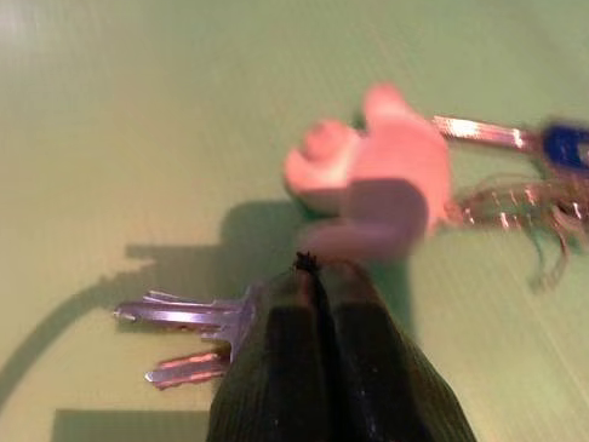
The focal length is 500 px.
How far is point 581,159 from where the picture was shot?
0.137 m

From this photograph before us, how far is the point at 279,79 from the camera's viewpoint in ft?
0.514

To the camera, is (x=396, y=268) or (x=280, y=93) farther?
(x=280, y=93)

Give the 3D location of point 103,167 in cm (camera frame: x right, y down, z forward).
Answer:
(-5.6, -1.5, 14.2)

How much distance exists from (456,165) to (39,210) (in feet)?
0.387

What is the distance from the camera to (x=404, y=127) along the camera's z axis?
0.124 m

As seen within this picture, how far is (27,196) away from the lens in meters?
0.138

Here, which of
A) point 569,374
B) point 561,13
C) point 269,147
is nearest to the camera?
point 569,374

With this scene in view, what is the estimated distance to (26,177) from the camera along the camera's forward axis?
0.463ft

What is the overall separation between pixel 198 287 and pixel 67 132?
6.8 cm

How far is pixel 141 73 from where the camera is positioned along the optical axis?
15.9 centimetres

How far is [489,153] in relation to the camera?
0.462 ft

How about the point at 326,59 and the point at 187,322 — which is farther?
the point at 326,59

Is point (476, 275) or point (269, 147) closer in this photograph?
point (476, 275)

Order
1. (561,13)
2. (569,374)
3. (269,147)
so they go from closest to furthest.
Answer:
1. (569,374)
2. (269,147)
3. (561,13)

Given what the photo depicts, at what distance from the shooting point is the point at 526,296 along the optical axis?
0.402ft

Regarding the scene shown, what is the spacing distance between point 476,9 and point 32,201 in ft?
0.511

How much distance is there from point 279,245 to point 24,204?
7.4 cm

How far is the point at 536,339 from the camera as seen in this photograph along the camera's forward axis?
0.388 feet

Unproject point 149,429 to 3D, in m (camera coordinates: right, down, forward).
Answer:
(-0.033, 0.048, 0.109)

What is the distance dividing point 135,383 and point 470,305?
0.274 feet

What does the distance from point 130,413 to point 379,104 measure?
100 mm

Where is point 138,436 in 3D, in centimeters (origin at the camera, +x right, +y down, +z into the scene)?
(-3.6, 5.0, 10.9)
